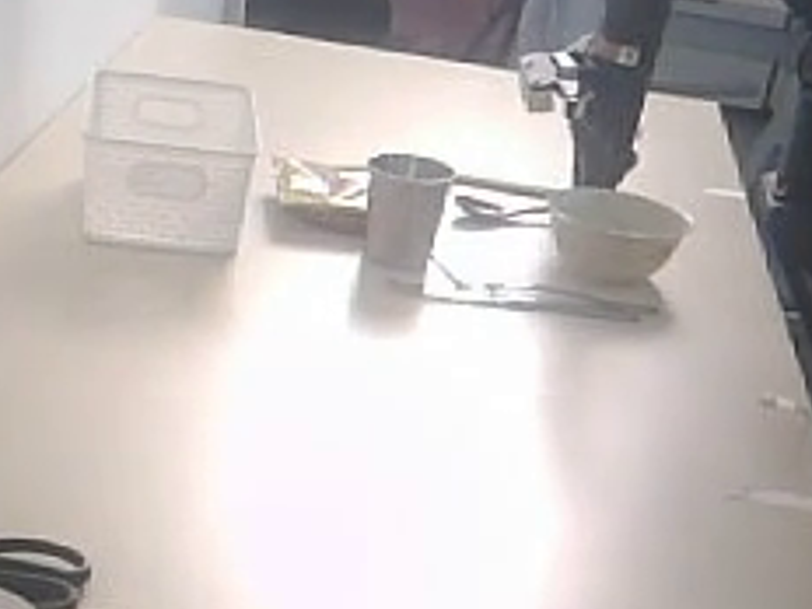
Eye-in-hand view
Q1. Is the bowl more than 0.04 m in width? Write 1 for yes and 0 for no.
A1. 1

Q2. Find the depth of the cup. Answer in m. Just the number.
A2. 1.35

Q3. If I'm looking through this camera, how far away is the bowl in m? Just the number.
A3. 1.38

